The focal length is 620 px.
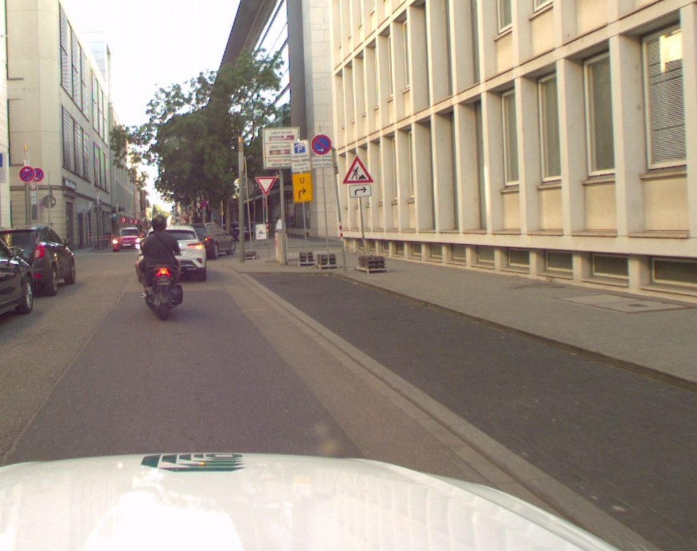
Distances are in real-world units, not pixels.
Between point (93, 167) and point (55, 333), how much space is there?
49386 millimetres

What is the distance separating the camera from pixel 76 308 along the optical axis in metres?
10.8

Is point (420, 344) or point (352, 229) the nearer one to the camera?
point (420, 344)

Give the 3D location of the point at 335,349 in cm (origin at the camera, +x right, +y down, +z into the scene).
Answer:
(-26, 88, 778)

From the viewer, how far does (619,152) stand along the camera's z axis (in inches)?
419

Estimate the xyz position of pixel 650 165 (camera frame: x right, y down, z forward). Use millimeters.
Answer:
(4210, -1660, 10527)

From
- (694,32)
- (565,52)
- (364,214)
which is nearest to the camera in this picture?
(694,32)

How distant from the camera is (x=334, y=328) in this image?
902cm

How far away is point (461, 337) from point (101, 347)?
4425mm

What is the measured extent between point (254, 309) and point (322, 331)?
8.13ft

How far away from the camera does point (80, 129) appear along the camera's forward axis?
148 feet

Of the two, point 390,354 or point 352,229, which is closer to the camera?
point 390,354

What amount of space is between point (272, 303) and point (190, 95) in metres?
34.1

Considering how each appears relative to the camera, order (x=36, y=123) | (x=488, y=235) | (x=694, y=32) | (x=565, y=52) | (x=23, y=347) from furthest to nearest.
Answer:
1. (x=36, y=123)
2. (x=488, y=235)
3. (x=565, y=52)
4. (x=694, y=32)
5. (x=23, y=347)

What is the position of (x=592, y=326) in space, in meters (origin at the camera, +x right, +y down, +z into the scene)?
(2.65, 0.54, 8.32)

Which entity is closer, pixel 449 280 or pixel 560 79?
pixel 560 79

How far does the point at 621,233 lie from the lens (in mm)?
10816

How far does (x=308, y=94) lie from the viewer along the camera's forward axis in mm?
44564

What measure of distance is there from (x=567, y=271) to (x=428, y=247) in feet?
19.4

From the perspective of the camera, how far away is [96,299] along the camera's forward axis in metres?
12.1

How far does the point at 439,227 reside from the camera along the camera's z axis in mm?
16883

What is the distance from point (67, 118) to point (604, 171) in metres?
36.8

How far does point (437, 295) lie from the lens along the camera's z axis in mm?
11497
